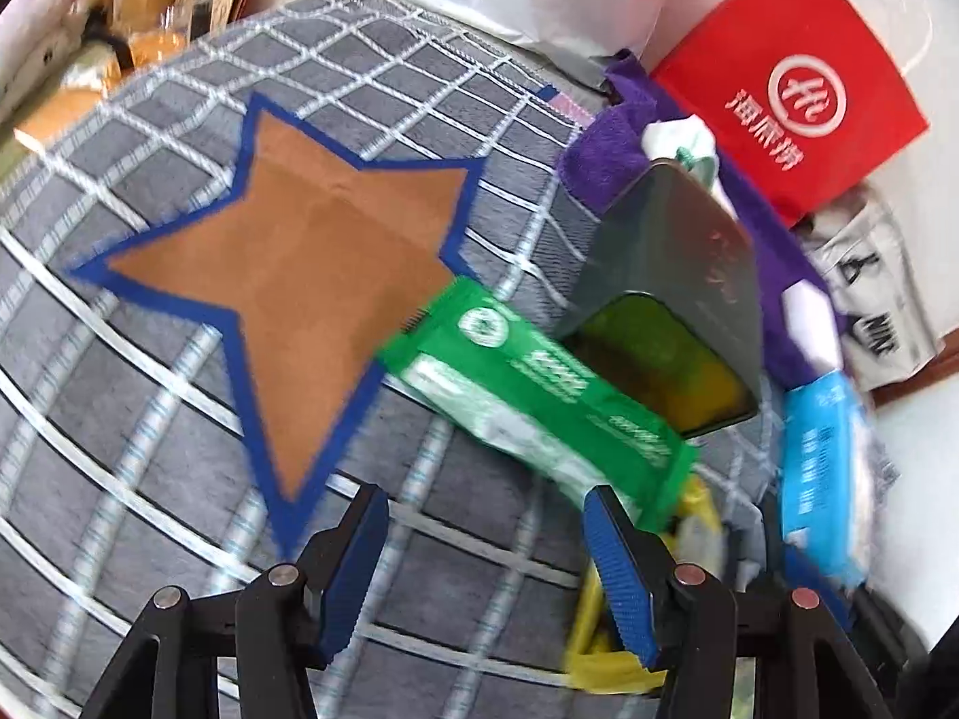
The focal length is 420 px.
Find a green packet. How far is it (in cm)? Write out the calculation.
Location: (506, 382)
Edge pixels: (511, 454), (579, 362)
Span in pixels = √((579 − 511)² + (454 − 362)²) = 114 px
Actual span ≈ 4.1 cm
Distance from the camera = focal length × actual span / span in pixels = 420 × 4.1 / 114 = 15.1 cm
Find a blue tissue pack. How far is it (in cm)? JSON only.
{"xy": [826, 486], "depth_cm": 20.1}
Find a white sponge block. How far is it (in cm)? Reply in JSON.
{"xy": [807, 309], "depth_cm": 29.1}
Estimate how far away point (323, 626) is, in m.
0.063
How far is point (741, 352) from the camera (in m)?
0.140
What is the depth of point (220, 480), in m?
0.104
